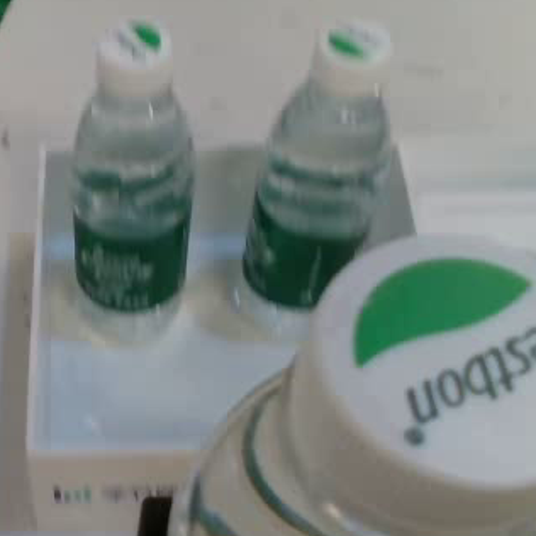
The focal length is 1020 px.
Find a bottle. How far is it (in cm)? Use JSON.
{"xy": [131, 151], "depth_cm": 46.1}
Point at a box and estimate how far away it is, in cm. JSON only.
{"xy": [124, 418], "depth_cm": 54.8}
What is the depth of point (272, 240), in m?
0.508
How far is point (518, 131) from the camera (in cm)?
67.1
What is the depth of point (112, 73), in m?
0.434
